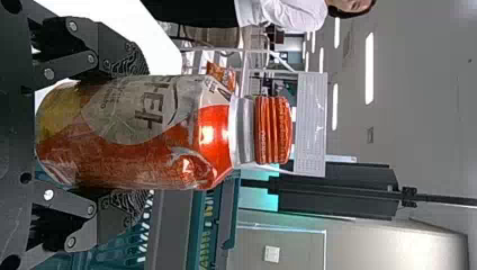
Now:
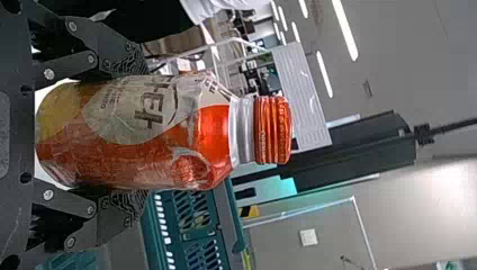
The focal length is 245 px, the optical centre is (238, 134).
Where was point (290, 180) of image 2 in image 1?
[275, 197]
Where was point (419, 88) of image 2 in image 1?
[418, 151]
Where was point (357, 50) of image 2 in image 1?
[373, 94]
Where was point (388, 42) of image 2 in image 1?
[404, 99]
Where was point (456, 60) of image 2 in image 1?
[459, 138]
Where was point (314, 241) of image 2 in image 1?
[276, 259]
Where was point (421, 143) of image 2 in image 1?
[404, 204]
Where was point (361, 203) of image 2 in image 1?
[331, 239]
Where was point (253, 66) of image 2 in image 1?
[270, 76]
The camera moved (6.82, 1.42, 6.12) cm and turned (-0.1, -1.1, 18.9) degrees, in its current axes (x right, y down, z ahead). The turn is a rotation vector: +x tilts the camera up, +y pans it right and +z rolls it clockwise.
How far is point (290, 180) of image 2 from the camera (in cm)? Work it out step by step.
Same point in image 1: (275, 197)
Lens distortion: small
Corrected for the turn = (275, 197) rotated by (0.1, 1.1, -18.9) degrees = (298, 181)
Disparity in x = 298 - 290 = 8 px, too small to triangulate
Depth by eye ≈ 218.3 cm
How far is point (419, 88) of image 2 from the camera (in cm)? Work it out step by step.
Same point in image 1: (418, 151)
Lens distortion: small
Corrected for the turn = (418, 151) rotated by (0.1, 1.1, -18.9) degrees = (421, 90)
Disparity in x = 421 - 419 = 2 px, too small to triangulate
Depth by eye ≈ 268.3 cm
